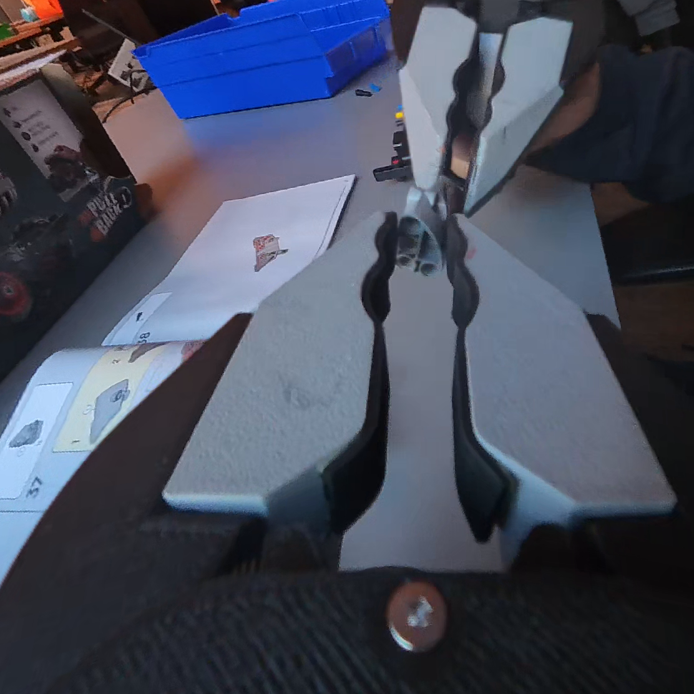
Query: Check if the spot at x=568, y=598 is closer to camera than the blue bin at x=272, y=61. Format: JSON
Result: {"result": true}
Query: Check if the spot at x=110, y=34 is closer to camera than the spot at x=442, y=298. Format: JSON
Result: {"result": false}
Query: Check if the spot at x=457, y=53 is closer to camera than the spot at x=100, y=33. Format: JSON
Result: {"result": true}
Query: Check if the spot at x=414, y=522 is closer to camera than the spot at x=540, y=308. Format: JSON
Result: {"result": false}
